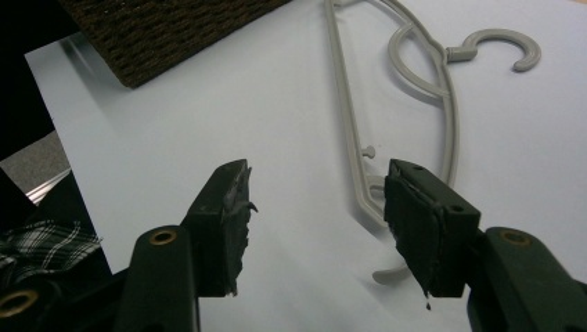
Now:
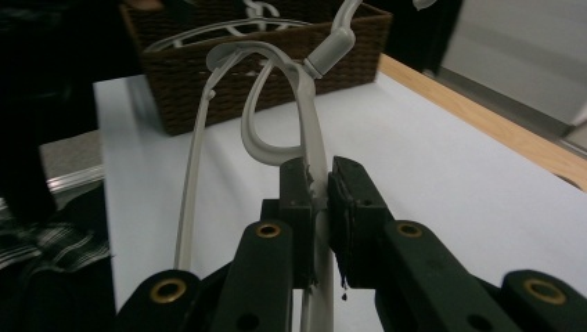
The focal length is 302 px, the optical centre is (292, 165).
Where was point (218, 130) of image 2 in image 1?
[188, 70]
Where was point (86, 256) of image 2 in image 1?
[79, 250]
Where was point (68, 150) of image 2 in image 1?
[44, 153]
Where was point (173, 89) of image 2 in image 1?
[112, 23]
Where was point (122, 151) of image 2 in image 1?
[79, 121]
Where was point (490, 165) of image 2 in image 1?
[527, 20]
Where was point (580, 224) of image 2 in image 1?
out of view
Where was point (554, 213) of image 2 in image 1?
out of view
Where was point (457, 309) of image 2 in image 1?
on the gripper
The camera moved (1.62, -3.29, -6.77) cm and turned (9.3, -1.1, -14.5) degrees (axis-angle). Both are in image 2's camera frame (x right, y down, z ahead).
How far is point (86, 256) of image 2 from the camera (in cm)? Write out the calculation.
Match in image 1: (79, 250)
Lens distortion: small
Corrected for the turn = (79, 250) rotated by (-9.3, 1.1, 14.5) degrees = (57, 245)
Parallax in x = 57 − 86 = -29 px
Pixels from centre = 57 − 292 = -235 px
Depth = (focal length × move right − pixels from centre × move ahead) / parallax = (302 × 1.62 − (-235) × (-6.77)) / (-29) = (489.24 − 1590.95) / (-29) = -1101.71 / (-29) = 38.0 cm
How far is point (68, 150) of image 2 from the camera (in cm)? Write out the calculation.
Match in image 1: (44, 153)
Lens distortion: small
Corrected for the turn = (44, 153) rotated by (-9.3, 1.1, 14.5) degrees = (60, 142)
Parallax in x = 60 − 68 = -8 px, too small to triangulate
Depth ≈ 141.8 cm
